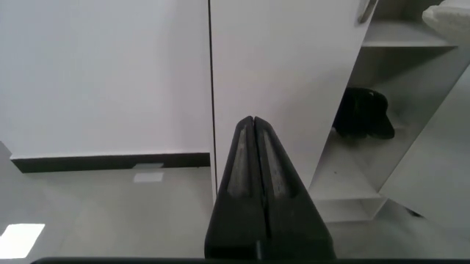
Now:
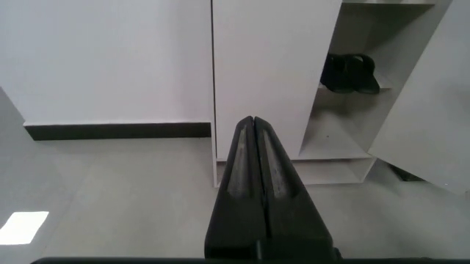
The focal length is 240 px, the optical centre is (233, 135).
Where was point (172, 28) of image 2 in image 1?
[167, 60]
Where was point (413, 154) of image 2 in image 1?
[430, 199]
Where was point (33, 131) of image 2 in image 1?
[21, 164]
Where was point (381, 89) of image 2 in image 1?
[395, 129]
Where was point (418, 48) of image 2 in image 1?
[440, 92]
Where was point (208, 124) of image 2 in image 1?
[207, 154]
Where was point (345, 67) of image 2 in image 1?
[356, 104]
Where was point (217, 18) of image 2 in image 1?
[216, 71]
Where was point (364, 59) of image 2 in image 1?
[375, 94]
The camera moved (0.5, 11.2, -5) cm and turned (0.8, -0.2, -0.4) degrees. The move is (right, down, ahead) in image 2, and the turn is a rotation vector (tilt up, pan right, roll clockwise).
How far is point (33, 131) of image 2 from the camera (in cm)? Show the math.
Same point in image 1: (21, 164)
Lens distortion: small
With the camera's turn undone = (21, 164) rotated by (-0.8, 0.2, 0.4) degrees = (22, 166)
Shift in y = 166 - 131 = 35 px
Pixels from centre = 166 - 135 = 31 px
Depth = (focal length × move down - pixels from centre × move ahead) / shift = (240 × 11.2 - 31 × (-5)) / 35 = (2688 - (-155)) / 35 = 2843 / 35 = 81.2 cm
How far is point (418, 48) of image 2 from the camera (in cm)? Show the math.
Same point in image 1: (440, 92)
Lens distortion: small
With the camera's turn undone = (440, 92) rotated by (-0.8, 0.2, 0.4) degrees = (441, 97)
Shift in y = 97 - 48 = 49 px
Pixels from centre = 97 - 135 = -38 px
Depth = (focal length × move down - pixels from centre × move ahead) / shift = (240 × 11.2 - (-38) × (-5)) / 49 = (2688 - 190) / 49 = 2498 / 49 = 51.0 cm
